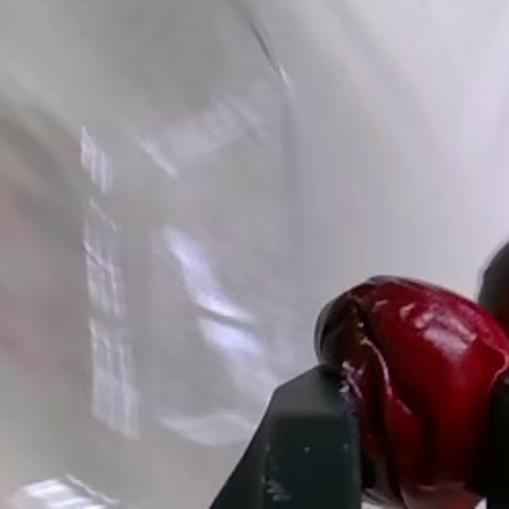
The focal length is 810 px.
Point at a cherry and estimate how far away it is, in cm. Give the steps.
Pixel: (417, 351)
Endpoints: (375, 503), (429, 286)
Size in pixels = sqrt((429 - 375)^2 + (503 - 286)^2) = 224 px
Actual size ≈ 2.5 cm
Distance from the camera = focal length * actual size / size in pixels = 810 * 2.5 / 224 = 9.0 cm
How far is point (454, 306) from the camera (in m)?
0.091
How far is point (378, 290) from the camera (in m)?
0.095
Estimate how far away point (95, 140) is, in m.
0.251
